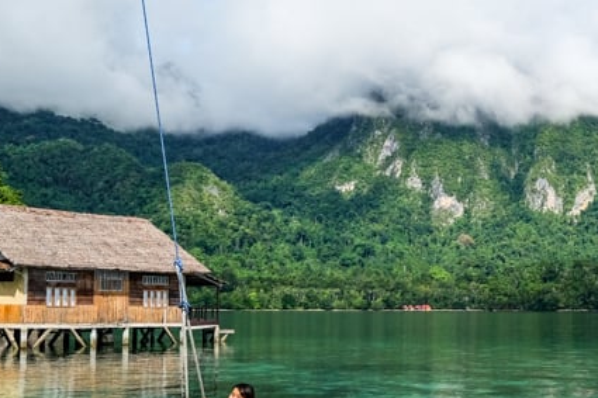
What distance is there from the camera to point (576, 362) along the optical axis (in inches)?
1459

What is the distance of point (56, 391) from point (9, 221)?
51.7ft

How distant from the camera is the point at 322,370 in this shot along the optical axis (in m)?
32.3

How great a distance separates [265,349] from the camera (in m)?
44.8

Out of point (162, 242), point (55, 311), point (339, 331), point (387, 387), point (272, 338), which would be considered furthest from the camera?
point (339, 331)

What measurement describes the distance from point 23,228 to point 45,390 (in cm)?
1523

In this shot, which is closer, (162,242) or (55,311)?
(55,311)

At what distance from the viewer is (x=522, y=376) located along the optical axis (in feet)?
100

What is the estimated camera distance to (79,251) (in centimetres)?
3945

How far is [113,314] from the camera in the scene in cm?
4042

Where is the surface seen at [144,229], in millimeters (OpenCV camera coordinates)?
(-7422, 1547, 44704)

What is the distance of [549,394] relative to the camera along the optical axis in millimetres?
24598

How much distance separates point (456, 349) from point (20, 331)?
21408 millimetres

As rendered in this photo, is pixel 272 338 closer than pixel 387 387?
No

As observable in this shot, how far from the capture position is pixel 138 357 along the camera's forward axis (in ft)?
127

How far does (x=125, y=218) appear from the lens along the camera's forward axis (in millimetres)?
44914

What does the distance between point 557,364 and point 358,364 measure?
8122 millimetres

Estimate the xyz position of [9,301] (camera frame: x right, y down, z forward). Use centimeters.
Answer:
(-1164, 419, 3749)

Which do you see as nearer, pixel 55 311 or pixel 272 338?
pixel 55 311

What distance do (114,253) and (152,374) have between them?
1192 cm

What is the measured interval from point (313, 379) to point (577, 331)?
4484 cm

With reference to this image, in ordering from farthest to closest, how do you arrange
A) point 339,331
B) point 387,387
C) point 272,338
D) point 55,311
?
point 339,331 > point 272,338 > point 55,311 > point 387,387

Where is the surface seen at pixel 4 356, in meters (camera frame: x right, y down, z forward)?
(-11.80, 6.38, 37.22)
